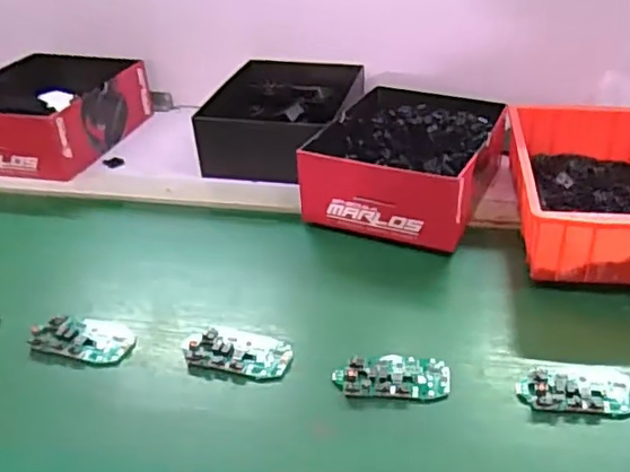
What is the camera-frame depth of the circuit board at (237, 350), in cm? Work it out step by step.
Edge pixels: (182, 342), (290, 366)
Physical size across the view ~ 10.0 cm
Size in pixels = sqrt((290 - 182)**2 + (366 - 342)**2) = 111 px
Focal length ~ 640 px
Distance = focal length * physical size / size in pixels = 640 * 10.0 / 111 = 57.7 cm
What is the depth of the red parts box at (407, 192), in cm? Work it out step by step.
Edge pixels: (296, 164), (500, 164)
Physical size across the view ~ 25.5 cm
Size in pixels = 500 - 296 = 204 px
Distance = focal length * physical size / size in pixels = 640 * 25.5 / 204 = 80.0 cm
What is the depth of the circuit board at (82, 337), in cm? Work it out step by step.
Edge pixels: (30, 332), (134, 347)
Physical size across the view ~ 9.7 cm
Size in pixels = sqrt((134 - 30)**2 + (347 - 332)**2) = 105 px
Distance = focal length * physical size / size in pixels = 640 * 9.7 / 105 = 59.1 cm
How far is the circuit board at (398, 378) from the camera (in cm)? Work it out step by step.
Edge pixels: (331, 373), (451, 380)
Physical size across the view ~ 10.4 cm
Size in pixels = sqrt((451 - 331)**2 + (380 - 373)**2) = 120 px
Distance = focal length * physical size / size in pixels = 640 * 10.4 / 120 = 55.5 cm
